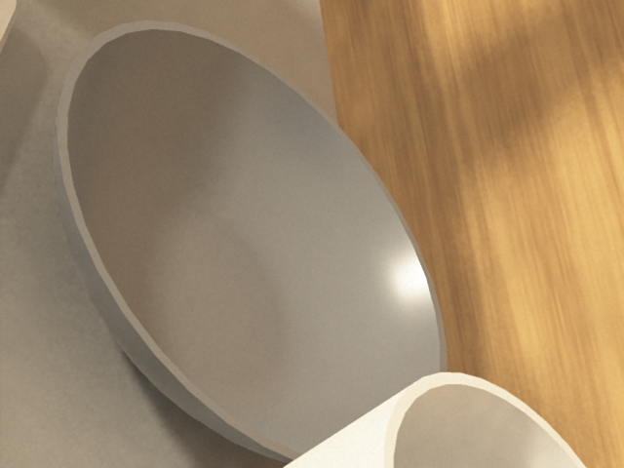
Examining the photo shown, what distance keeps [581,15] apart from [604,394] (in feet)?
0.664

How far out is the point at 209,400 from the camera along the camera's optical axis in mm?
431

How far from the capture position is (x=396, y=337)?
20.65 inches

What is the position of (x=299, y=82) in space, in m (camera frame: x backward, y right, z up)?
(-0.607, -0.004, 0.052)

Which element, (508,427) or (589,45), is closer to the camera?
(508,427)

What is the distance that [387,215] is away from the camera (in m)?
0.542

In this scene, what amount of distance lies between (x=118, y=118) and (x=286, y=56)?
12.3 centimetres

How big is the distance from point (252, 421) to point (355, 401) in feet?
0.128

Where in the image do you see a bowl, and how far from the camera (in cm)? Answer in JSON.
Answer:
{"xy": [237, 240], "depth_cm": 52.4}

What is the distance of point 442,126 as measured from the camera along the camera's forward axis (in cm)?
90.9

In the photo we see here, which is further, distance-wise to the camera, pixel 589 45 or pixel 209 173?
pixel 589 45

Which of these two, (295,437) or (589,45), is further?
(589,45)

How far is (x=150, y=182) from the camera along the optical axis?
1.669 ft

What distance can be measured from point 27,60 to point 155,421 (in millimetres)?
114

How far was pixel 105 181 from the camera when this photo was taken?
1.617 feet

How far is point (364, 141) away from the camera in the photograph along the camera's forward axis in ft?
3.125

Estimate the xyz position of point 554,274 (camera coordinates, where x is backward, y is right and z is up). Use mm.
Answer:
(-809, 110, -18)

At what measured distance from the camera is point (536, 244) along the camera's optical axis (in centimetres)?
82.5
